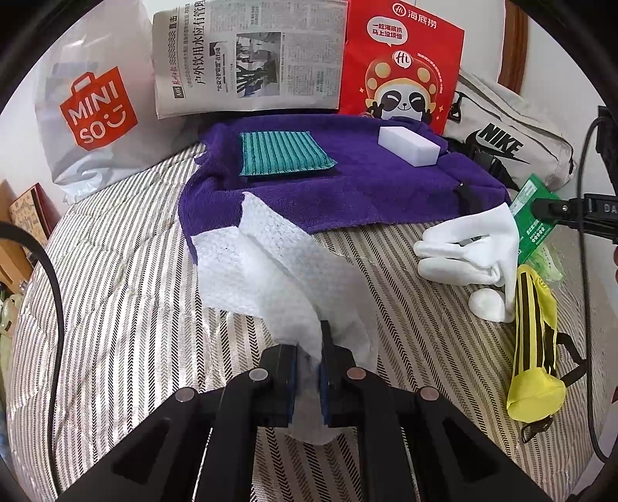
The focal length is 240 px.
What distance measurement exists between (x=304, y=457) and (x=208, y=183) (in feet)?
0.580

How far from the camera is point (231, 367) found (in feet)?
0.369

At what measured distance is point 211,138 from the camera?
0.244 metres

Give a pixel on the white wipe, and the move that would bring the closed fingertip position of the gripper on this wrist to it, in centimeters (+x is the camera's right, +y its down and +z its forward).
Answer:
(278, 270), offset (-1.1, -3.3, -2.9)

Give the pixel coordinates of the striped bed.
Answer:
(116,290)

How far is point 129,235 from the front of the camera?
0.173 meters

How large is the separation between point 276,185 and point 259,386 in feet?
0.411

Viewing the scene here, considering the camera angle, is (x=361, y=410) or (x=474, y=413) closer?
(x=361, y=410)

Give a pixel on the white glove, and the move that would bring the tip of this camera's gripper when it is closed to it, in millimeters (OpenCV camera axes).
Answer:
[467, 251], offset (111, -46, 3)

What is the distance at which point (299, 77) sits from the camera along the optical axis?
0.843ft

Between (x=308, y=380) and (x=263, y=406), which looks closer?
(x=263, y=406)

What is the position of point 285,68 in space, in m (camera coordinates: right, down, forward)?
(-0.028, -0.277, 0.243)

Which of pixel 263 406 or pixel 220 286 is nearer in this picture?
pixel 263 406

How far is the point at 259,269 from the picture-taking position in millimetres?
99

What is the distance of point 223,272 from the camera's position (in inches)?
4.34

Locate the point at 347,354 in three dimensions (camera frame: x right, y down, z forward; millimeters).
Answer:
(17, 34, 88)

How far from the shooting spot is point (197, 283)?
146 millimetres

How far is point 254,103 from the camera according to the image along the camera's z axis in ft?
0.869

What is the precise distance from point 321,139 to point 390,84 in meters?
0.166
